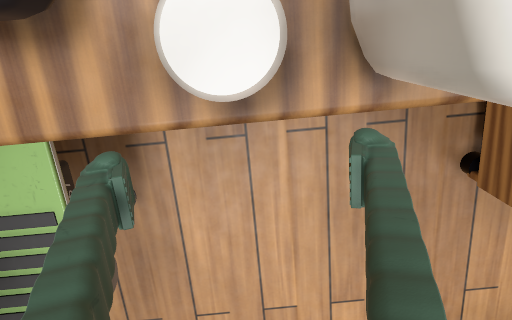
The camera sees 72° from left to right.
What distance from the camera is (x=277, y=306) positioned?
1352 millimetres

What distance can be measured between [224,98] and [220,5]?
58mm

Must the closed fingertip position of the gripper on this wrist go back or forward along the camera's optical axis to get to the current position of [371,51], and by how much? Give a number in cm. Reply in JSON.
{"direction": "forward", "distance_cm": 2.9}

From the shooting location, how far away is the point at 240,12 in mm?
219

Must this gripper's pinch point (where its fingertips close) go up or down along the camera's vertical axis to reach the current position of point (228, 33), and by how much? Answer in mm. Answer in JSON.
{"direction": "up", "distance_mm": 86}

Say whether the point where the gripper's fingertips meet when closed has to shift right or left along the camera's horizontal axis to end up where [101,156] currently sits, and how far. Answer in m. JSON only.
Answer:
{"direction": "left", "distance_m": 0.083}

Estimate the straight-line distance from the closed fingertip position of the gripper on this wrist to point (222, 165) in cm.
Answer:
93.6

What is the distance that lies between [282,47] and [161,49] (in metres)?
0.078

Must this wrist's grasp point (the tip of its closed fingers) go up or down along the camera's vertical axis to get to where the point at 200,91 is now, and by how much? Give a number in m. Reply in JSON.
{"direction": "up", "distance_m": 0.051}

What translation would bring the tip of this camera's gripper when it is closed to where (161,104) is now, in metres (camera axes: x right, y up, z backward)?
(-0.076, 0.056, -0.087)

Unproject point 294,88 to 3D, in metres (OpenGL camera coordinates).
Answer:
(0.035, 0.065, -0.320)

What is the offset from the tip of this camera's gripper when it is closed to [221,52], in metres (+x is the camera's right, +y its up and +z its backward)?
(-0.012, 0.075, 0.007)

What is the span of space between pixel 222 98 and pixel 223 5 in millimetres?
58

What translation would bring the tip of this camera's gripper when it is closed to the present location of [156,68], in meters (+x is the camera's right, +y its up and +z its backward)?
(-0.077, 0.086, -0.077)

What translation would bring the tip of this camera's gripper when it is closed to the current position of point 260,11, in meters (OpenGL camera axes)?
(0.013, 0.098, 0.014)

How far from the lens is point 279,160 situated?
3.823 feet

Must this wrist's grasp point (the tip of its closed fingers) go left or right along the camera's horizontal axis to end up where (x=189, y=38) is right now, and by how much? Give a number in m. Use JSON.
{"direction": "left", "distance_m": 0.032}

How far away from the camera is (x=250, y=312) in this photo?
53.39 inches

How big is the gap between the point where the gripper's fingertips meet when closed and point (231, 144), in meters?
0.914

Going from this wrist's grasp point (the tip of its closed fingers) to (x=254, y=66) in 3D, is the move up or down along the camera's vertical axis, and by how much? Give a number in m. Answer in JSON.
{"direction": "up", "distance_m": 0.067}
